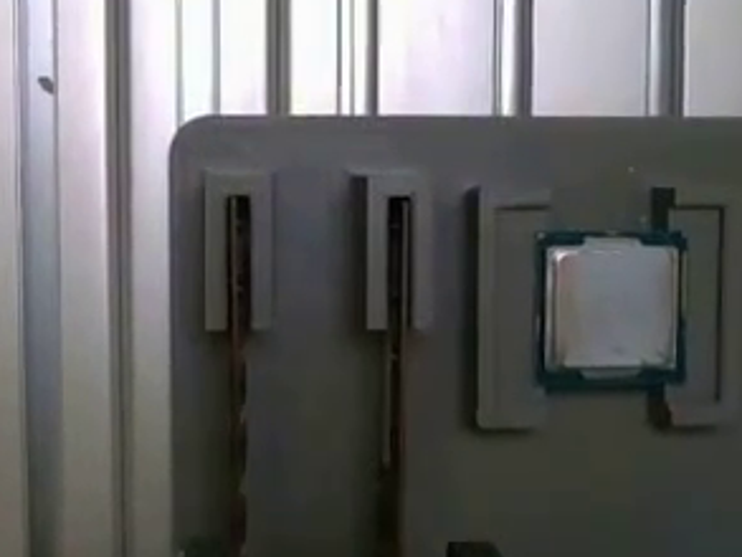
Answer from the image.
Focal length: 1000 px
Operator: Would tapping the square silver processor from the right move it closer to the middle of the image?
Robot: yes
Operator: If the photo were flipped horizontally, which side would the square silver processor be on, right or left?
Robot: left
